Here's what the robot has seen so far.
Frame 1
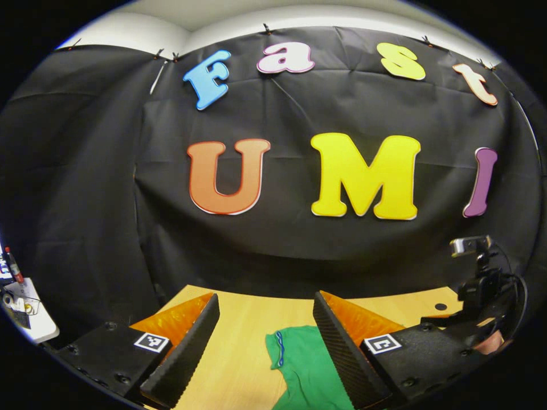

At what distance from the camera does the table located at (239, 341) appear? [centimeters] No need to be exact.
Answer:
~35cm
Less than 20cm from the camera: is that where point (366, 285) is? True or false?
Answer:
False
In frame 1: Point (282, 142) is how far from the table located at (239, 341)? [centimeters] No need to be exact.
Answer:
~65cm
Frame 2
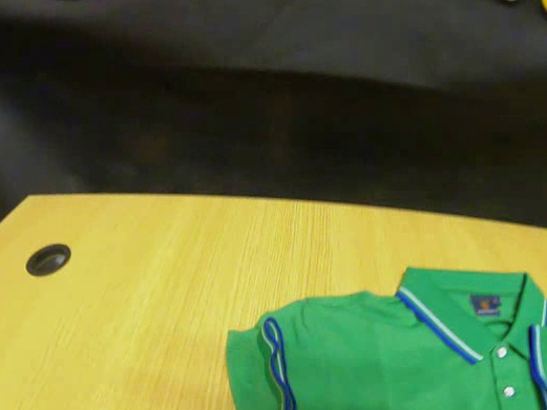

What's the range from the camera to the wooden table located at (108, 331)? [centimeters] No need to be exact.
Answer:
~24cm
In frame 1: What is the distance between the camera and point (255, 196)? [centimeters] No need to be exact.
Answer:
~54cm
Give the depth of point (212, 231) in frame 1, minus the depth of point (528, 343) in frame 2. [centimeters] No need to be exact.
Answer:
35cm
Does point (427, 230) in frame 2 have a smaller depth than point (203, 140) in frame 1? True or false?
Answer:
True
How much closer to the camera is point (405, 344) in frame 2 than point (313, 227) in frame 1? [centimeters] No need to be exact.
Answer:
31cm
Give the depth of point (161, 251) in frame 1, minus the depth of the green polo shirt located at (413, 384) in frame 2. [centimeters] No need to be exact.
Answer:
38cm
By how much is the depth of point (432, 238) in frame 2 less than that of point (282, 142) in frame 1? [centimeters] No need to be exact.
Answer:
16cm
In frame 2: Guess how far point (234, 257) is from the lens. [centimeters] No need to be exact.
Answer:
~32cm
